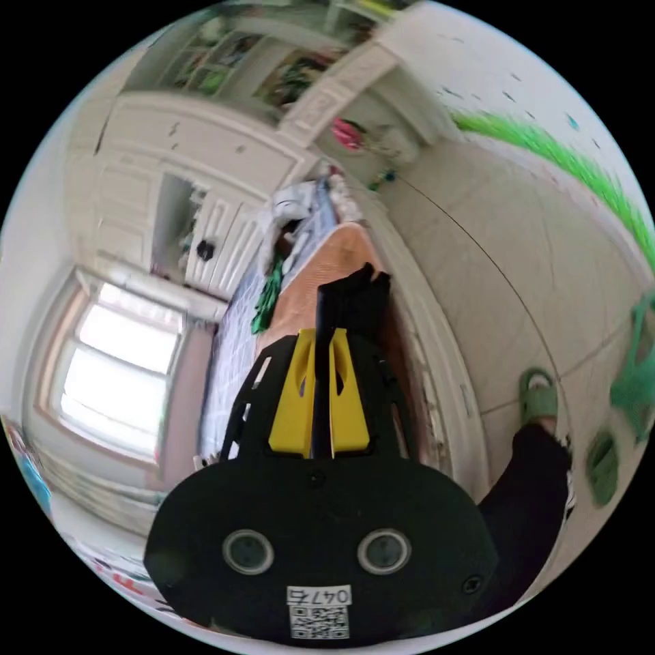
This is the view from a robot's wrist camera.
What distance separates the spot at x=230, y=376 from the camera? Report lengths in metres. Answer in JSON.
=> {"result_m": 1.53}
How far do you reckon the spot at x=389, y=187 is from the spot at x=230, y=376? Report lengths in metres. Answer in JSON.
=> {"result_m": 2.62}
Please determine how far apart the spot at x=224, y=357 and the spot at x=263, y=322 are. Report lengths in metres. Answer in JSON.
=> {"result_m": 1.30}
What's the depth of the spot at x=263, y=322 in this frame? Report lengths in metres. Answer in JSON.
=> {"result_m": 1.05}
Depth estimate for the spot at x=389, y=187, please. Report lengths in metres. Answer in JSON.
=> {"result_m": 1.84}
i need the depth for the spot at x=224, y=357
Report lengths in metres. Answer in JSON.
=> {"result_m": 2.00}
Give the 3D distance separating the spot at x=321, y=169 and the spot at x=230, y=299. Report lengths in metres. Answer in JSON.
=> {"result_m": 2.03}
